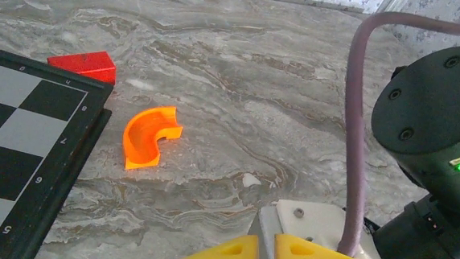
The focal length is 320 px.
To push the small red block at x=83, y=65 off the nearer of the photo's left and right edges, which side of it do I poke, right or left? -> right
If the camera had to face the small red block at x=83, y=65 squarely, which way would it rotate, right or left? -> left
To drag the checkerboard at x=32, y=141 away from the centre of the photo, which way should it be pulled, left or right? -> left
